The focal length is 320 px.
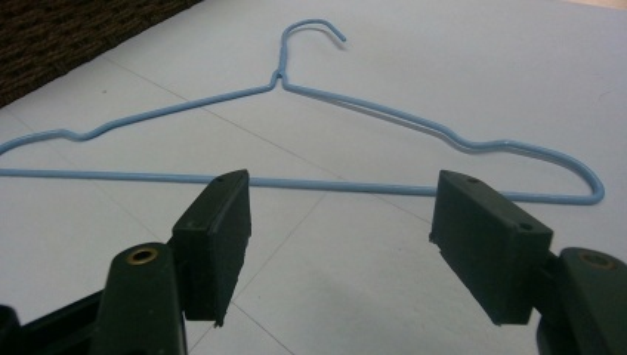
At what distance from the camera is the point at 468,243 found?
0.270 ft

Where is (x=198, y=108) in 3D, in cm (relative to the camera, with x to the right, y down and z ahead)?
(-8.9, -5.4, 25.2)

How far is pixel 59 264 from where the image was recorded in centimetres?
17.6

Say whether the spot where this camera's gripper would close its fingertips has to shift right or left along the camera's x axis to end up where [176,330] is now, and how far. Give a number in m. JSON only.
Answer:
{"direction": "left", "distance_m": 0.030}

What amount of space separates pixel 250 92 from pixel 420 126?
133 mm

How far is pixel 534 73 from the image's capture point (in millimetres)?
246

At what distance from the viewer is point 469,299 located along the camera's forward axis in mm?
147

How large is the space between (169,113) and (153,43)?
122mm

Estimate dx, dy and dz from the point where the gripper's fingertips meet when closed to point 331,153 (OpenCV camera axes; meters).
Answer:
(0.004, -0.022, 0.099)

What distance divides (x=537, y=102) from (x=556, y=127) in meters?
0.026

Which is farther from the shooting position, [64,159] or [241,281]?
[64,159]

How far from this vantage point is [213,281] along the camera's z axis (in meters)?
0.071

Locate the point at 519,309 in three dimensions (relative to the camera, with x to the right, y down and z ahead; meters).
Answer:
(0.045, 0.029, 0.070)

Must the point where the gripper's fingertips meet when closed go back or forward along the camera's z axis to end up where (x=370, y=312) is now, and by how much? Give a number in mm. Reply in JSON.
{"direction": "forward", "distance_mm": 35}

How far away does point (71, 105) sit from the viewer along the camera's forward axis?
0.268 metres

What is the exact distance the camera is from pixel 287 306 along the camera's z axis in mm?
152

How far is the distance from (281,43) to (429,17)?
14.8cm

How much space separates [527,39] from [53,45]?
16.38 inches

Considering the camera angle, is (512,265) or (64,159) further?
(64,159)

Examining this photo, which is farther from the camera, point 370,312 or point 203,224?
point 370,312

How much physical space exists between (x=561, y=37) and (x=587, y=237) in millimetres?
201

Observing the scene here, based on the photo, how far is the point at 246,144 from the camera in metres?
0.223

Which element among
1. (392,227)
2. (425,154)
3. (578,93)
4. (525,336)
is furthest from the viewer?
(578,93)

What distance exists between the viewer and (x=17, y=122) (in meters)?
0.260

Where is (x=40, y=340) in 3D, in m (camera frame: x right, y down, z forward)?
(-0.049, 0.029, 0.057)

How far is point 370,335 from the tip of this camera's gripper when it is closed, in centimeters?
7.1

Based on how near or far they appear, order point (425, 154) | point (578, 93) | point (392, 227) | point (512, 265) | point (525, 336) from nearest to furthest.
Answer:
1. point (512, 265)
2. point (525, 336)
3. point (392, 227)
4. point (425, 154)
5. point (578, 93)
